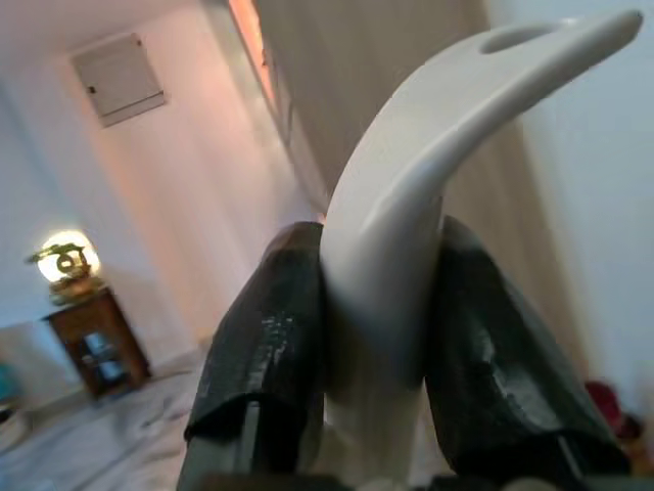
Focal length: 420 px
Q: Distance of the surface at 521,164 relative to the surface at 271,59? In cm, please. Round it.
A: 59 cm
Q: Check which of the surface at 424,352 and the surface at 271,59 is farther from the camera.
A: the surface at 271,59
Q: How far is the surface at 521,164 from me, looking through this camera? In cm, please. Round it.
A: 85 cm
Q: How far is the surface at 555,244 from where the picture was taken? In cm, please. Round it.
A: 90 cm
Q: please estimate depth for the surface at 426,288
In cm, please. Round it.
A: 7 cm
Q: Depth estimate for the surface at 536,171, please. In cm, please. Round it.
A: 86 cm
